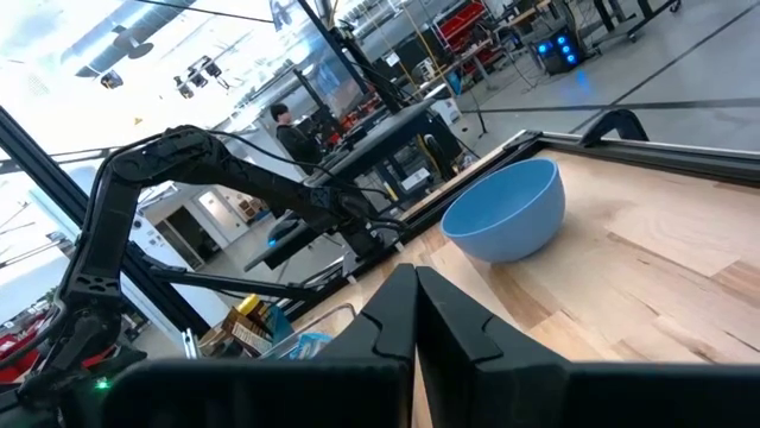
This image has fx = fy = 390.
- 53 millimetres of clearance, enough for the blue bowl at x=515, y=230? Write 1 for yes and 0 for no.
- 0
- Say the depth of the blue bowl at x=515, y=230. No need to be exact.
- That's 39 centimetres.
